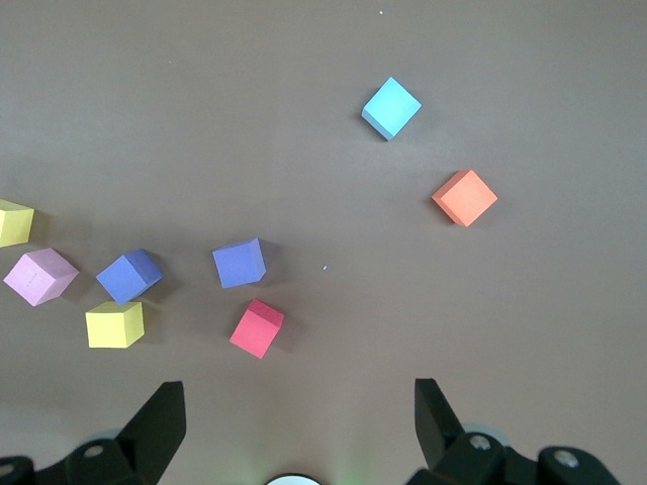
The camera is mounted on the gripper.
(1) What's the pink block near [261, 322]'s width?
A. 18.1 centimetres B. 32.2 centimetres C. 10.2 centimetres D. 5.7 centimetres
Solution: D. 5.7 centimetres
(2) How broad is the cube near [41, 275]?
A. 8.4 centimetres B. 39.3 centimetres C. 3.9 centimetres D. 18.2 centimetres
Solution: A. 8.4 centimetres
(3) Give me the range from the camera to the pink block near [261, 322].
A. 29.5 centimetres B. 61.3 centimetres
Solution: B. 61.3 centimetres
